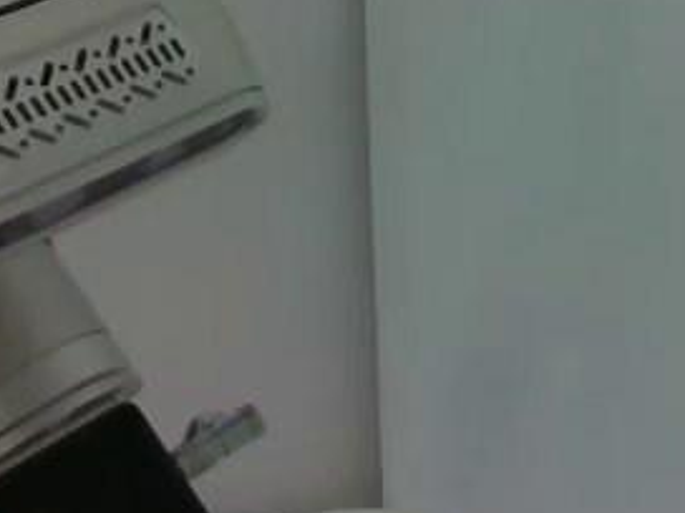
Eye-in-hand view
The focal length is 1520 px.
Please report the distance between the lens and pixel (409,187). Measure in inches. 35.6in.
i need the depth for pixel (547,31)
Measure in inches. 29.8in.
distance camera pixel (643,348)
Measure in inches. 28.1in.
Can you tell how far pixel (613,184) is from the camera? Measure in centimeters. 72.1cm.
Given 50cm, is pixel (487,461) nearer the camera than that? No.
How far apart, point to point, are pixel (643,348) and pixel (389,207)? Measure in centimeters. 25.7cm.
